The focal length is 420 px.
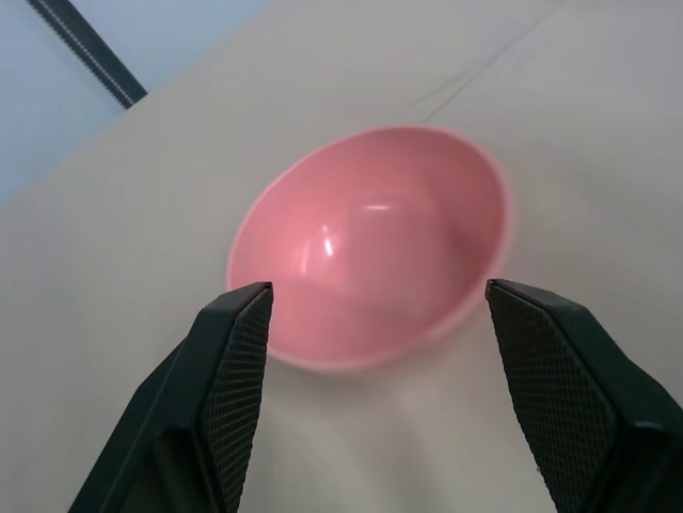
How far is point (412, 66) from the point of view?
36.3 centimetres

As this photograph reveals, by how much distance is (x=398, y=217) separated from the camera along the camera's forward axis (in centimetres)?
24.7

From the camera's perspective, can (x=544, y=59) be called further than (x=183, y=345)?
Yes

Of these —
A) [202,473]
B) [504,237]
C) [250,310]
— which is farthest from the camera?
[504,237]

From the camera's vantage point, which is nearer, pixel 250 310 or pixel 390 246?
pixel 250 310

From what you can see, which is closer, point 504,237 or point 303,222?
point 504,237

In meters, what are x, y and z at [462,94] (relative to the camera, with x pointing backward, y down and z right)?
(-0.315, -0.123, 0.091)

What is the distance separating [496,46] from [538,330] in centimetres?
32.9

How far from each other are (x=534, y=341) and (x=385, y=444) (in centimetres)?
12.7

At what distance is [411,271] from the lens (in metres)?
0.228

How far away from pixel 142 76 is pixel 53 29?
0.146 meters

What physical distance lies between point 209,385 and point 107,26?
35.06 inches

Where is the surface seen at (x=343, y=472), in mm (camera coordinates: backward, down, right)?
(-186, 96, 1)

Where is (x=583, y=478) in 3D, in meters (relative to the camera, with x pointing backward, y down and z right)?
(-0.064, 0.034, 0.037)

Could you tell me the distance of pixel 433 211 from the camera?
0.233 metres

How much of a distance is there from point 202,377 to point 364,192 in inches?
8.00

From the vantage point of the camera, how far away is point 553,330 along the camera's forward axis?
0.234 ft

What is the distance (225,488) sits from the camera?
6.6 centimetres

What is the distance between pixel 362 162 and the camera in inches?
9.80

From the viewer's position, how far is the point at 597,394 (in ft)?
0.197

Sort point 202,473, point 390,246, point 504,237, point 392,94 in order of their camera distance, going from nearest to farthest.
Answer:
point 202,473 → point 504,237 → point 390,246 → point 392,94

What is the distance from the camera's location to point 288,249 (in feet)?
0.812

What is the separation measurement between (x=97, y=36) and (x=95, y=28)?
0.014 meters
